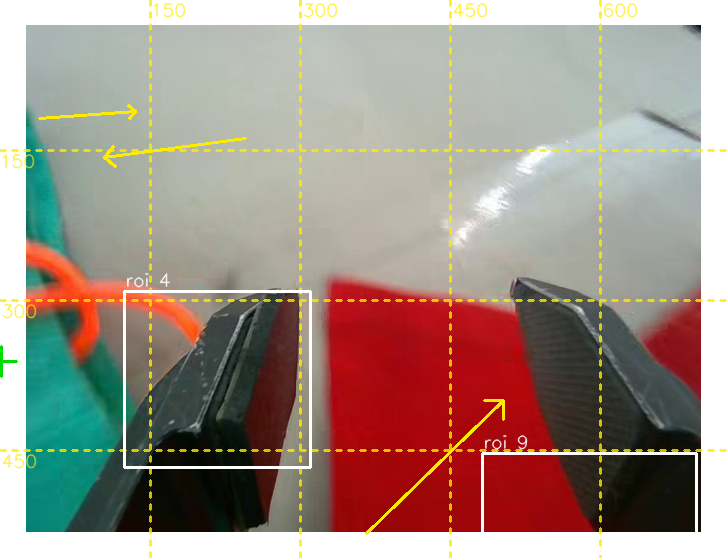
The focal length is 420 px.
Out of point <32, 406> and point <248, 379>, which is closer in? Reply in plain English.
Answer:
Out of point <32, 406> and point <248, 379>, closest to the camera is point <248, 379>.
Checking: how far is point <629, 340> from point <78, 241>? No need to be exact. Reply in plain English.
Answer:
Point <78, 241> lies at a distance from point <629, 340> of about 155 millimeters.
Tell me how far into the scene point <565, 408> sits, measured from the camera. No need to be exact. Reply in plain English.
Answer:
The distance between the lens and point <565, 408> is 72 millimeters.
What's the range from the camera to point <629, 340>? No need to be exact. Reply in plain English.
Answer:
Along the camera's viewing axis, point <629, 340> is 64 millimeters out.
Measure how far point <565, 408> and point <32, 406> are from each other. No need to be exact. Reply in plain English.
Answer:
Straight-line distance, point <565, 408> to point <32, 406>: 107 millimeters.
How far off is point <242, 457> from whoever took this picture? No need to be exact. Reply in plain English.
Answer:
The distance between the lens and point <242, 457> is 58 millimeters.
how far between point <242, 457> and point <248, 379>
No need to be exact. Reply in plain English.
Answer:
The actual distance between point <242, 457> and point <248, 379> is close to 11 millimeters.
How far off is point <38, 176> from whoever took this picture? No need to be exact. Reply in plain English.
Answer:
Measured from the camera, point <38, 176> is 146 millimeters away.
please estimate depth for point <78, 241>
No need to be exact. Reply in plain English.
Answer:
The estimated depth of point <78, 241> from the camera is 135 millimeters.
